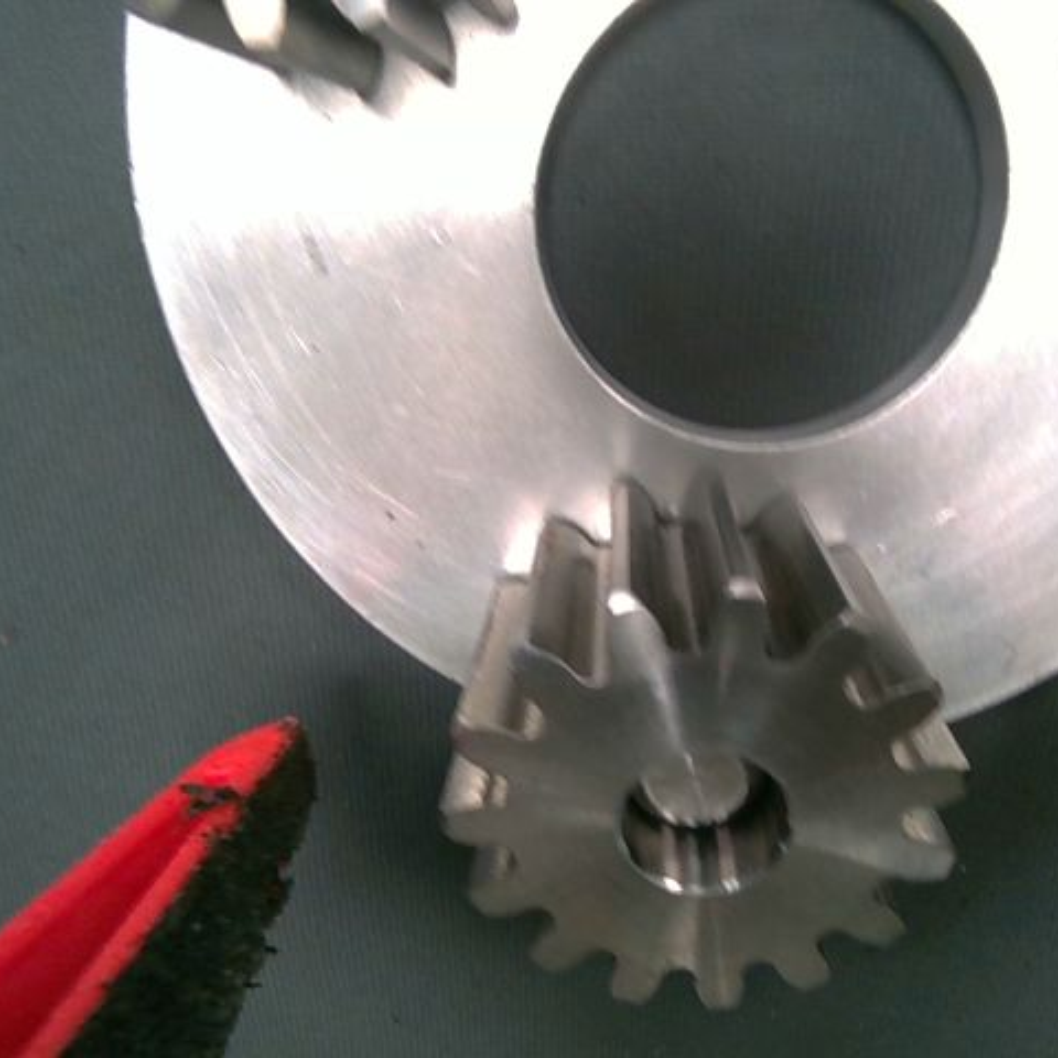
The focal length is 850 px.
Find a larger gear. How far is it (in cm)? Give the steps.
Location: (708, 754)
Endpoints: (456, 715), (961, 775)
Apparent size = √((961 - 456)² + (775 - 715)²) = 509 px
Real size ≈ 4.9 cm
Depth = focal length · real size / apparent size = 850 · 4.9 / 509 = 8.2 cm
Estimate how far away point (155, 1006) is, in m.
0.066
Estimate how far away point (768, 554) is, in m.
0.096
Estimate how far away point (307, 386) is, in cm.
9.9
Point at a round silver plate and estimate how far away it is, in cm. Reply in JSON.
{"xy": [400, 395], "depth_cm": 10.0}
